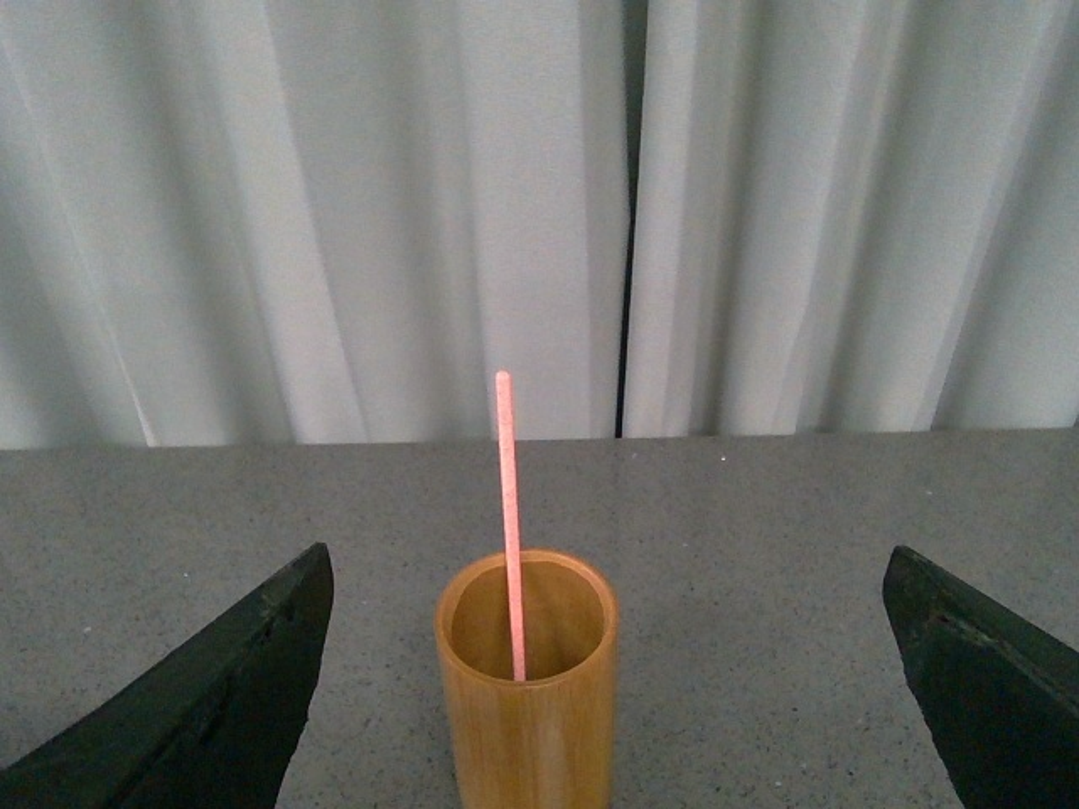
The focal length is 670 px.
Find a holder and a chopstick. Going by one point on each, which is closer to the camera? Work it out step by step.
Holder: at (526, 691), depth: about 26.0 cm
Chopstick: at (509, 514), depth: about 31.3 cm
Depths: 26.0 < 31.3
Closer: holder
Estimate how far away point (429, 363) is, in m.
0.639
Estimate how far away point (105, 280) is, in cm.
57.1
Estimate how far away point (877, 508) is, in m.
0.556
